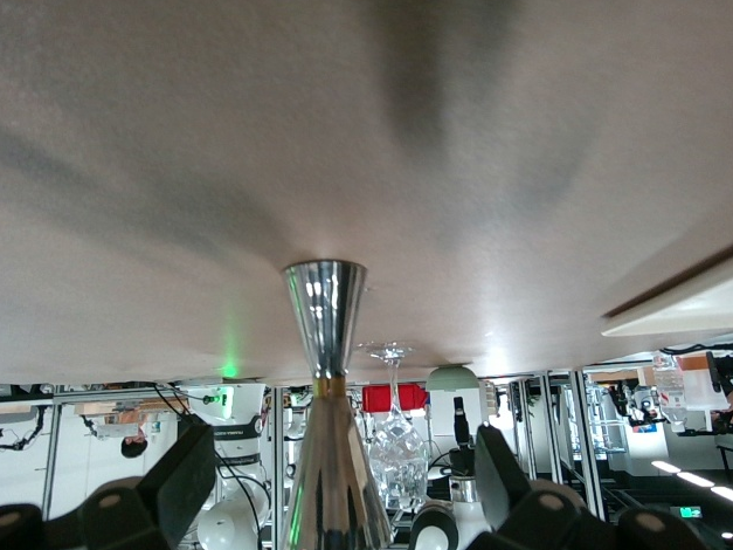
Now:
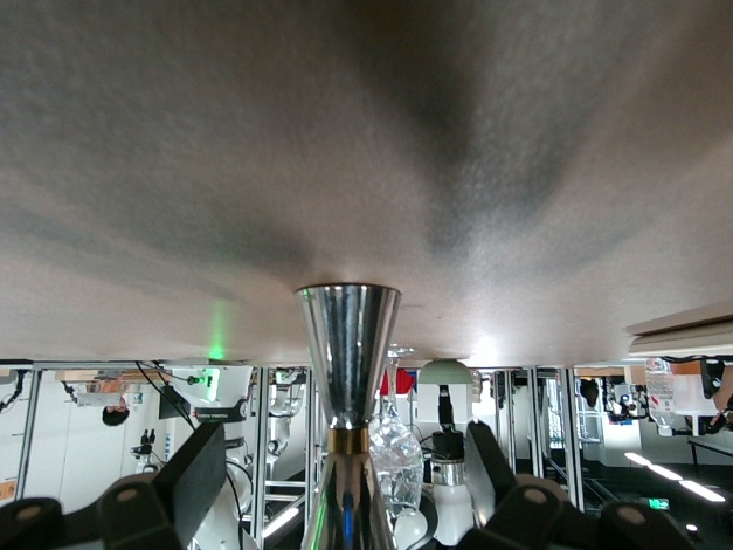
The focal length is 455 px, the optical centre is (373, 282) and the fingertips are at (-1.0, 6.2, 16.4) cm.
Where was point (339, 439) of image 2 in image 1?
[320, 387]
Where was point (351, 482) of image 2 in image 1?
[330, 429]
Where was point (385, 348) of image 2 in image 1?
[357, 314]
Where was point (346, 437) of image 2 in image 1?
[326, 385]
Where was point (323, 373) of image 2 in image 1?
[306, 337]
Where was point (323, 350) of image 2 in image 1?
[306, 317]
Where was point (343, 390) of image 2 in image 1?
[322, 346]
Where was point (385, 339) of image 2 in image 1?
[354, 308]
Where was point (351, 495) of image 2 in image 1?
[328, 441]
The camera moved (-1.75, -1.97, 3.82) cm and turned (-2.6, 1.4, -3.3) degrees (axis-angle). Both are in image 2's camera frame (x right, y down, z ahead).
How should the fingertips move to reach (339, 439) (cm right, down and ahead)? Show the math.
Same point in image 1: (320, 387)
Lens distortion: small
Corrected for the turn = (320, 387) rotated by (2.6, -1.4, 3.3) degrees = (304, 362)
Shift in y = 362 − 439 = -77 px
Pixels from centre = 362 − 282 = 80 px
Depth = (focal length × move down − pixels from centre × move ahead) ÷ shift = (455 × (-1.97) − 80 × 3.82) ÷ (-77) = (-896.35 − 305.6) ÷ (-77) = -1201.95 ÷ (-77) = 15.6 cm
Right of the camera = (x − centre x) × depth ÷ focal length = (339 − 373) × 15.6 ÷ 455 = -1.2 cm
Down from the camera = (y − centre y) × depth ÷ focal length = (439 − 282) × 15.6 ÷ 455 = 5.4 cm
Offset = (right, down, depth) − fingertips = (-1.2, 5.4, 15.6) − (-1.0, 6.2, 16.4) = (-0.2, -0.8, -0.8) cm
Is that point where the fingertips would close? yes
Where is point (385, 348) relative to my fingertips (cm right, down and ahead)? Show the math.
Same point in image 1: (357, 314)
Lens distortion: small
Corrected for the turn = (357, 314) rotated by (2.6, -1.4, 3.3) degrees = (345, 292)
Shift in y = 292 − 348 = -56 px
Pixels from centre = 292 − 282 = 10 px
Depth = (focal length × move down − pixels from centre × move ahead) ÷ shift = (455 × (-1.97) − 10 × 3.82) ÷ (-56) = (-896.35 − 38.2) ÷ (-56) = -934.55 ÷ (-56) = 16.7 cm
Right of the camera = (x − centre x) × depth ÷ focal length = (385 − 373) × 16.7 ÷ 455 = 0.4 cm
Down from the camera = (y − centre y) × depth ÷ focal length = (348 − 282) × 16.7 ÷ 455 = 2.4 cm
Offset = (right, down, depth) − fingertips = (0.4, 2.4, 16.7) − (-1.0, 6.2, 16.4) = (1.4, -3.8, 0.3) cm
Is that point where the fingertips would close? no
